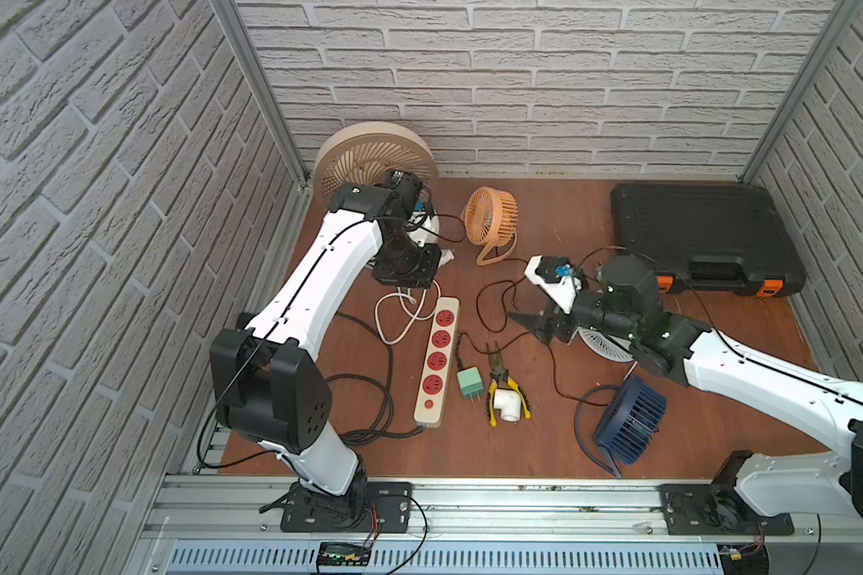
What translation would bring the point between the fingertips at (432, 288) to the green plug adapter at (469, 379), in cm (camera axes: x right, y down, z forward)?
6.2, 17.8, 5.0
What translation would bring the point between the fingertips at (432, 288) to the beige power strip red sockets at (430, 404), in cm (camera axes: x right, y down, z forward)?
-0.5, 20.9, 1.3
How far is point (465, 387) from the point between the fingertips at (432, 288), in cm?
20.4
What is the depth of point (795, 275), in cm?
95.3
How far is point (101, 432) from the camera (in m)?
0.652
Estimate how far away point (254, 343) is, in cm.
45.0
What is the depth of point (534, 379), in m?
0.888
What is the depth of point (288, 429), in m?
0.452
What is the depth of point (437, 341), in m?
0.909
